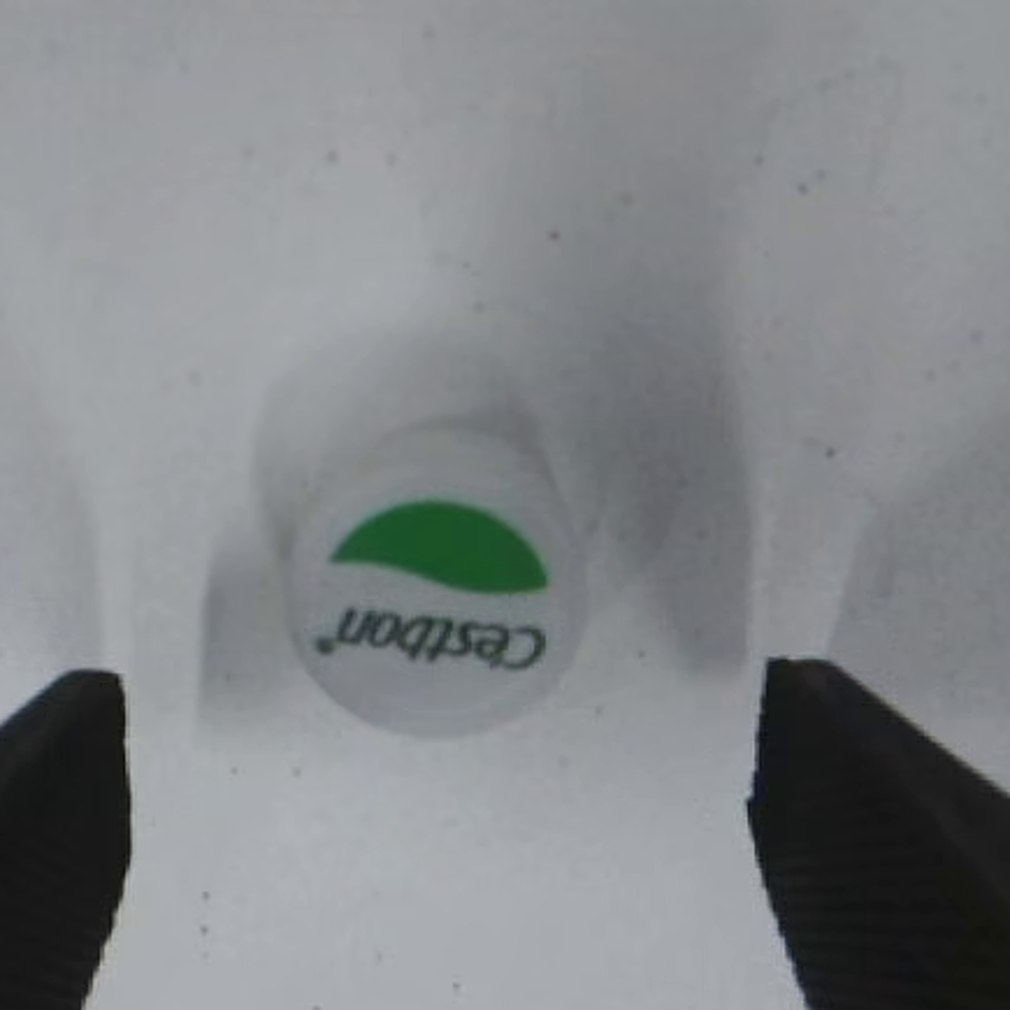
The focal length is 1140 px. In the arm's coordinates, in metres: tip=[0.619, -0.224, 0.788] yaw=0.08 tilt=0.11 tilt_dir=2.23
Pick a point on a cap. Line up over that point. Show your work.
Cap: pixel (433, 611)
Spot straight below the gripper: (449, 722)
Gap right in the picture ≈ -0.002 m
Gap up in the picture ≈ 0.018 m
Picture right, in the arm's axes = (cos(yaw), sin(yaw)) = (cos(0.08), sin(0.08)) = (0.997, 0.080)
Picture up, in the arm's axes = (-sin(yaw), cos(yaw)) = (-0.080, 0.997)
Move = gap right × picture right + gap up × picture up = -0.002 × (0.997, 0.080) + 0.018 × (-0.080, 0.997) = (-0.003, 0.018) m
Target = tip + move = (0.619, -0.224) + (-0.003, 0.018) = (0.616, -0.206) m
Length of the move = √((-0.003)² + 0.018²) = 0.018 m
Lined up already (within 0.02 m)? 0.018 < 0.02, so yes
